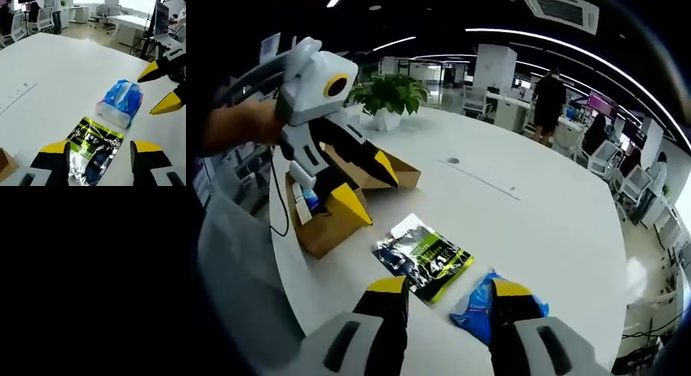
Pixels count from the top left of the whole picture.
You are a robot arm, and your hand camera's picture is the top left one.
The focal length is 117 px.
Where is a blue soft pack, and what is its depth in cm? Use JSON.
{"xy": [120, 101], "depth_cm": 28.0}
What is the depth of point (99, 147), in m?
0.25
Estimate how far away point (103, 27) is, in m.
3.81
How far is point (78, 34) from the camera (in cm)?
305.7
